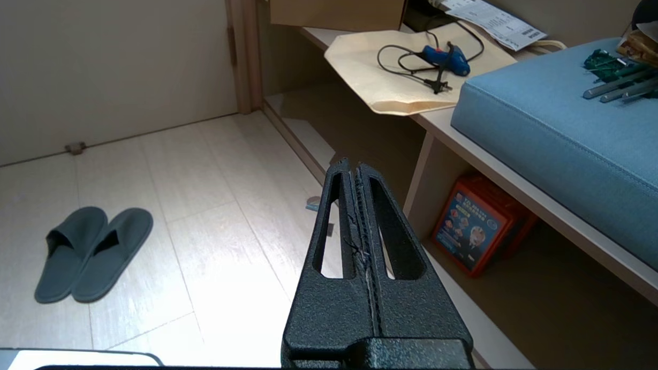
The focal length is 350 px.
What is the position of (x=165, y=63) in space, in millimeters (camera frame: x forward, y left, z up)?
(1097, 519, 387)

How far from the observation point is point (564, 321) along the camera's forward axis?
73.1cm

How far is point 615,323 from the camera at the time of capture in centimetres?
73.4

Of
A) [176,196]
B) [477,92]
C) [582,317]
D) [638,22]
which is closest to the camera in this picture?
[477,92]

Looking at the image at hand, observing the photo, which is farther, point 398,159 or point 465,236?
point 398,159

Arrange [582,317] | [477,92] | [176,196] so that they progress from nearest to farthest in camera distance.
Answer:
[477,92] < [582,317] < [176,196]

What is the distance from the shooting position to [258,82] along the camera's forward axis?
126.6 centimetres

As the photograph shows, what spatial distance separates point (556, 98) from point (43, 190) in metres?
1.251

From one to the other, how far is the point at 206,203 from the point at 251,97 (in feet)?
1.622

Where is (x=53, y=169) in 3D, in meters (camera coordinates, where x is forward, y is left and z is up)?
(1.053, 0.843, 0.048)

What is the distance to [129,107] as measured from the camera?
3.697ft

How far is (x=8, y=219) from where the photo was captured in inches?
35.73

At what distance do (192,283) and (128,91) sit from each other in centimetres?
67.4

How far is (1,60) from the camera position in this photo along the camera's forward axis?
2.942ft

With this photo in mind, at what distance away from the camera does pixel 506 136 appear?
504mm

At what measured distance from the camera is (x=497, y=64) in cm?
77.4

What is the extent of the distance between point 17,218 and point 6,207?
63mm

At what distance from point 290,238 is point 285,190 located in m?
0.179

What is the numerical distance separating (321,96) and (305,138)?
265 millimetres

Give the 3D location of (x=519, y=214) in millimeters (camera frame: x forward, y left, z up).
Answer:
(669, -369, -57)

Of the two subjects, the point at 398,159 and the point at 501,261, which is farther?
the point at 398,159

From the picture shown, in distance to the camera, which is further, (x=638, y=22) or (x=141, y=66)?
(x=141, y=66)

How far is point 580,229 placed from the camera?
434 millimetres
